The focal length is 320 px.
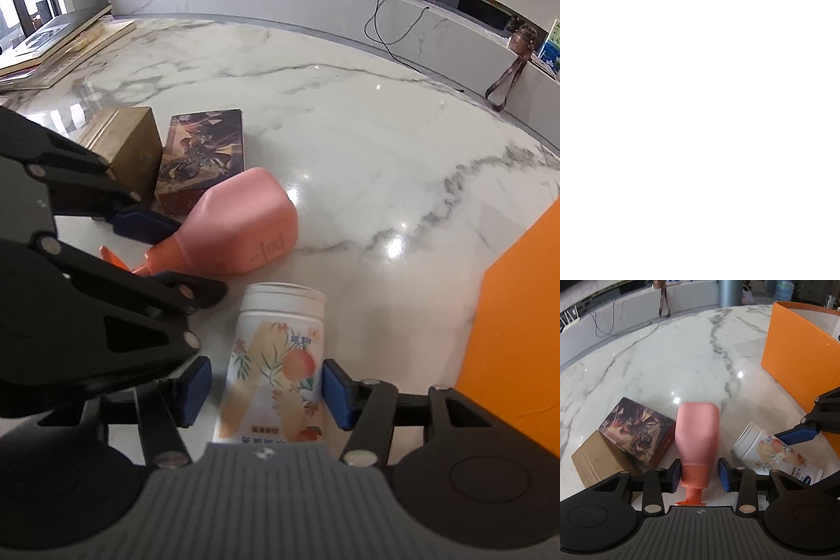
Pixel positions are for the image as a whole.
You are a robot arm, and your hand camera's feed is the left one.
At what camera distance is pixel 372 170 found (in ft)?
0.78

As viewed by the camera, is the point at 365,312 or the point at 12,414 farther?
the point at 365,312

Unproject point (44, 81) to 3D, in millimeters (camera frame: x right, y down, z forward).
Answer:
(-332, -290, 301)

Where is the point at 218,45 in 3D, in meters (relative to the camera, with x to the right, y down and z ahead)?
(-0.076, -0.308, 0.337)

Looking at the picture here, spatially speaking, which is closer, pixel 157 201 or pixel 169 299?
pixel 169 299

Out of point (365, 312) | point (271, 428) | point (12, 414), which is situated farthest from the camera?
point (365, 312)

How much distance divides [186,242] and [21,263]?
0.10 metres

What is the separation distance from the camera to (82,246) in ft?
0.64

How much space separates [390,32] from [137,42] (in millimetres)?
1297

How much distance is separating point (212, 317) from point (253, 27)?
0.45 m

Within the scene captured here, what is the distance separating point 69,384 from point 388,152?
0.27 metres

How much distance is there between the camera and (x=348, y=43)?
120.6 cm

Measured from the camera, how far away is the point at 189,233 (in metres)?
0.16

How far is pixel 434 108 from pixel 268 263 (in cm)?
27.7

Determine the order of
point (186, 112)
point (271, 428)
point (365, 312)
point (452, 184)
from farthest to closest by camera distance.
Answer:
point (186, 112) → point (452, 184) → point (365, 312) → point (271, 428)

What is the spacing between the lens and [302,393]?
0.422 ft

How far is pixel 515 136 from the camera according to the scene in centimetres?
29.5

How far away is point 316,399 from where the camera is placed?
13.2cm

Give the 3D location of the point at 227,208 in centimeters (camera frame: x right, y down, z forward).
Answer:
(-2.6, -3.6, 15.8)

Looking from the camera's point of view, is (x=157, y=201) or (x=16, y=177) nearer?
(x=16, y=177)

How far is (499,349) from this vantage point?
0.14m

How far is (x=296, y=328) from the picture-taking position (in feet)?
0.45

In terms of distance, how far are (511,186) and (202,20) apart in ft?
1.66
